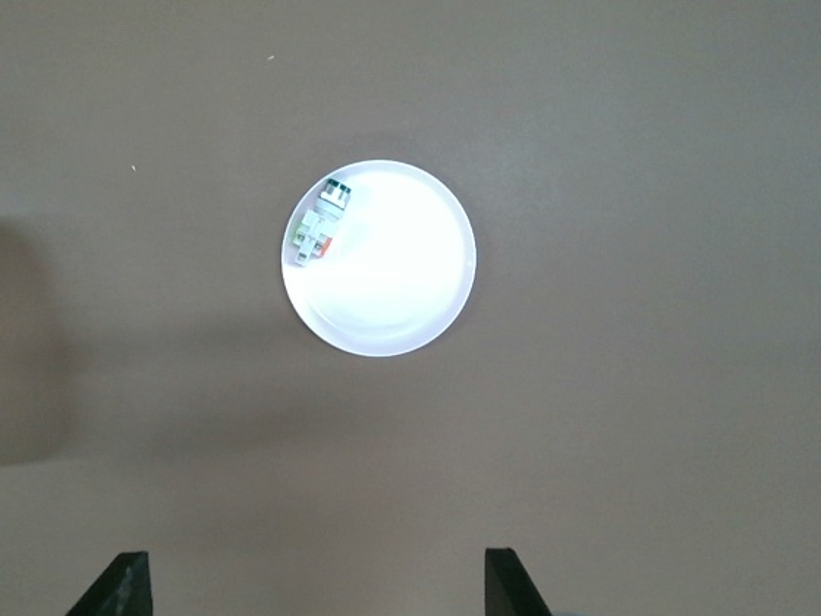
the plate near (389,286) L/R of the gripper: right
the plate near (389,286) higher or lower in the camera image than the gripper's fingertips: higher
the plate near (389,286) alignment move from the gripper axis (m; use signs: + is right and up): [0.048, 0.080]
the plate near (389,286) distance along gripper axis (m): 0.407
